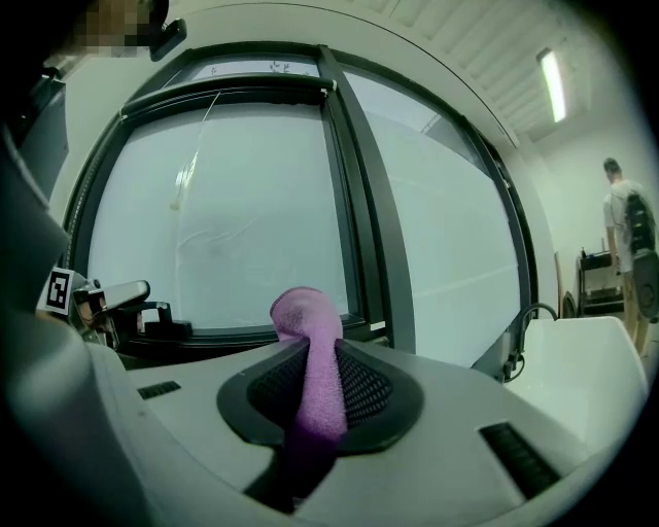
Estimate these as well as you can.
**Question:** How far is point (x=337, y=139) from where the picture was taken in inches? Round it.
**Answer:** approx. 13 in

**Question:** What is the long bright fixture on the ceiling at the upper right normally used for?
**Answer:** It is used to light up the room.

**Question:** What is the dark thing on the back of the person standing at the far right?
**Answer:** It is a backpack.

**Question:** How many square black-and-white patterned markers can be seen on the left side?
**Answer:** There is one patterned marker on the left side.

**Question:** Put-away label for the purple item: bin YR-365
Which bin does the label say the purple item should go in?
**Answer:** The purple item should go in bin YR-365.

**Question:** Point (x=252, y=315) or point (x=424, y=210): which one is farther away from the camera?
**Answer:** point (x=424, y=210)

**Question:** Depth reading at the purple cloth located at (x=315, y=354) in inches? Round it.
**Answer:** approx. 4 in

